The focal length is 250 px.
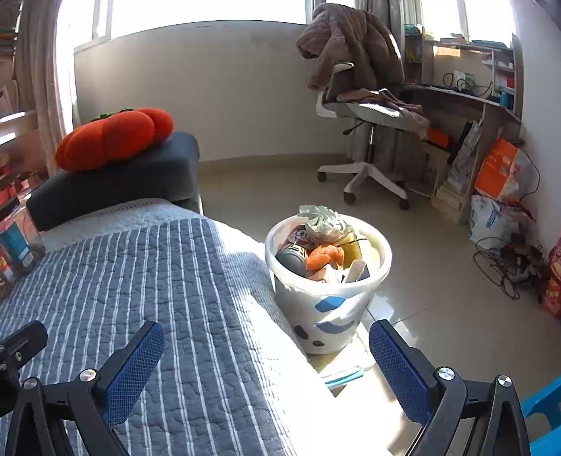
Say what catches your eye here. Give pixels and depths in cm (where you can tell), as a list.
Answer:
- office chair [362, 108]: 93.5 cm
- white trash bin [330, 311]: 30.1 cm
- blue chair [556, 422]

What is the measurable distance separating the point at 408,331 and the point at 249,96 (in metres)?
1.456

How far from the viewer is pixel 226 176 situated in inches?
57.73

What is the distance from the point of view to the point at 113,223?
438 mm

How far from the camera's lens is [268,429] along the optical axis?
157 mm

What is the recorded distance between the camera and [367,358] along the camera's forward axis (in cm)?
36.1

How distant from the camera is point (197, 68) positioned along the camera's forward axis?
1.169 metres

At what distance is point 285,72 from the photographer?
1.339m

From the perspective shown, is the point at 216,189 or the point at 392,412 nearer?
the point at 392,412

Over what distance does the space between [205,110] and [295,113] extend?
1.902ft

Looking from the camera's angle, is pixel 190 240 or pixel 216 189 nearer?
pixel 190 240

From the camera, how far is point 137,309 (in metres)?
0.265

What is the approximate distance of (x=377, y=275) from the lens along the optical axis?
0.285m

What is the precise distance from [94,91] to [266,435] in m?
1.710

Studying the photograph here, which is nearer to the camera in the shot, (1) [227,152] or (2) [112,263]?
(2) [112,263]

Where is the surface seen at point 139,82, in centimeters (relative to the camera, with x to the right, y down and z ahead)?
(-80.1, -88.9, 108.3)

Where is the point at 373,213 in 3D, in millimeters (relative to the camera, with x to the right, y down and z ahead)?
(435, -76, 1099)

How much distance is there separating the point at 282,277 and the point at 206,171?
1.377 m
